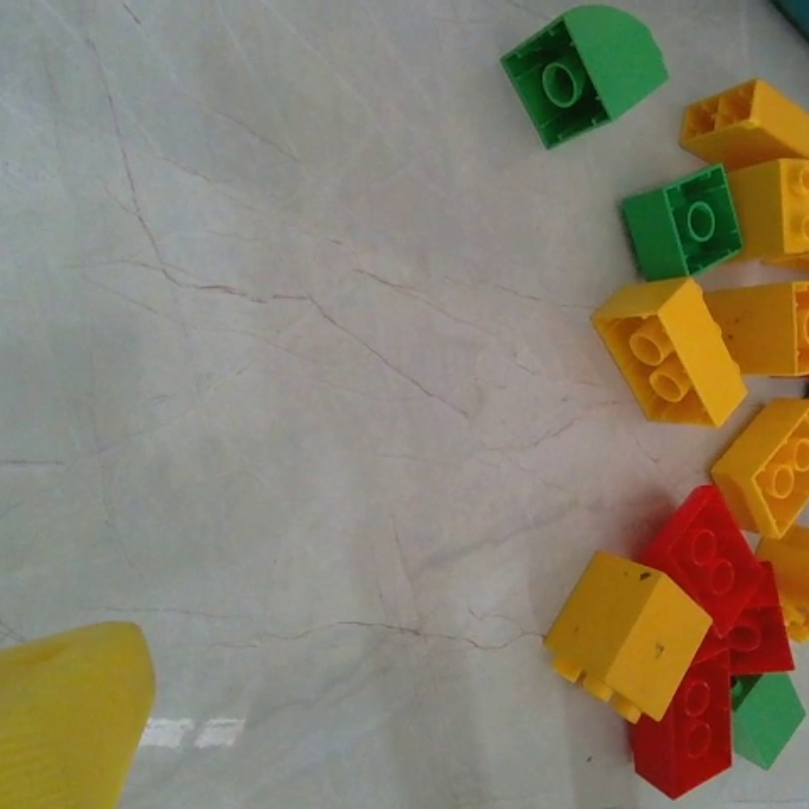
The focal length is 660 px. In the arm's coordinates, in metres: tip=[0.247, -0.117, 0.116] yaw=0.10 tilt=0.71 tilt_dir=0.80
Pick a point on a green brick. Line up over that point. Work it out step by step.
Green brick: pixel (592, 63)
Spot straight below the gripper: (274, 533)
Error right in the image ≈ 0.079 m
Error up in the image ≈ 0.129 m
Image right, in the arm's axes = (cos(yaw), sin(yaw)) = (cos(0.10), sin(0.10)) = (0.995, 0.100)
Image up, in the arm's axes = (-sin(yaw), cos(yaw)) = (-0.100, 0.995)
Move = error right · image right + error up · image up = 0.079 · (0.995, 0.100) + 0.129 · (-0.100, 0.995) = (0.066, 0.136) m
Target = tip + move = (0.247, -0.117) + (0.066, 0.136) = (0.313, 0.019) m
Distance to move = √(0.066² + 0.136²) = 0.151 m
Already lined up (within 0.02 m)? 0.151 ≥ 0.02, so no
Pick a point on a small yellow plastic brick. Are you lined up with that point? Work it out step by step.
Small yellow plastic brick: pixel (626, 636)
Spot straight below the gripper: (274, 533)
Error right in the image ≈ 0.098 m
Error up in the image ≈ -0.038 m
Image right, in the arm's axes = (cos(yaw), sin(yaw)) = (cos(0.10), sin(0.10)) = (0.995, 0.100)
Image up, in the arm's axes = (-sin(yaw), cos(yaw)) = (-0.100, 0.995)
Move = error right · image right + error up · image up = 0.098 · (0.995, 0.100) + (-0.038) · (-0.100, 0.995) = (0.101, -0.028) m
Target = tip + move = (0.247, -0.117) + (0.101, -0.028) = (0.348, -0.145) m
Distance to move = √(0.101² + (-0.028)²) = 0.105 m
Lined up (within 0.02 m)? 0.105 ≥ 0.02, so no
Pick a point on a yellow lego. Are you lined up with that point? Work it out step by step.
Yellow lego: pixel (782, 455)
Spot straight below the gripper: (274, 533)
Error right in the image ≈ 0.191 m
Error up in the image ≈ 0.011 m
Image right, in the arm's axes = (cos(yaw), sin(yaw)) = (cos(0.10), sin(0.10)) = (0.995, 0.100)
Image up, in the arm's axes = (-sin(yaw), cos(yaw)) = (-0.100, 0.995)
Move = error right · image right + error up · image up = 0.191 · (0.995, 0.100) + 0.011 · (-0.100, 0.995) = (0.189, 0.030) m
Target = tip + move = (0.247, -0.117) + (0.189, 0.030) = (0.436, -0.087) m
Distance to move = √(0.189² + 0.030²) = 0.191 m
Lined up (within 0.02 m)? 0.191 ≥ 0.02, so no
